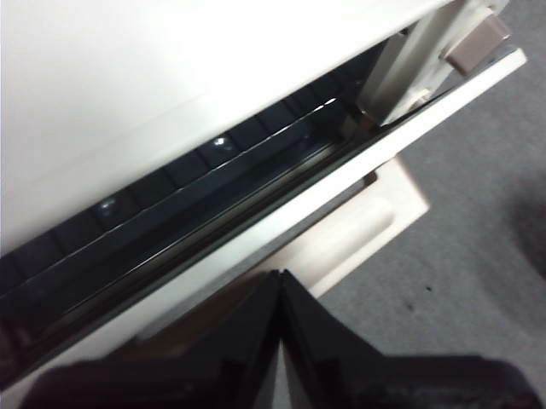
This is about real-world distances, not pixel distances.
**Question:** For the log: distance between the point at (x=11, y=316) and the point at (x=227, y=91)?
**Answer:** About 14.6 cm.

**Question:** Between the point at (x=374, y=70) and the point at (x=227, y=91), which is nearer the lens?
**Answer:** The point at (x=227, y=91), it seems.

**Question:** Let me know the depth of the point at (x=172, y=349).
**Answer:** 12.8 cm from the camera.

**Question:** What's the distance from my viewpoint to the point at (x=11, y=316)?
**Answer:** 18.0 cm.

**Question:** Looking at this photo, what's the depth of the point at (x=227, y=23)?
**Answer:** Around 14.6 cm.

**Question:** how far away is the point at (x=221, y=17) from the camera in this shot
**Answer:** Close to 14.7 cm.

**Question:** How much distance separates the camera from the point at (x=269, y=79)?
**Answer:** It's 14.1 cm away.

